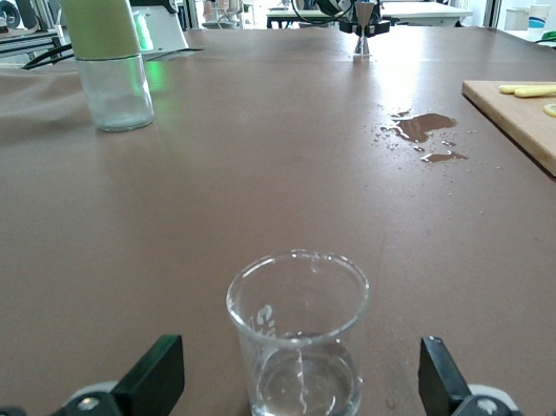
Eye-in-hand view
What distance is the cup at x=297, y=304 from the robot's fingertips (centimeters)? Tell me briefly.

Around 1.9 centimeters, I'd say.

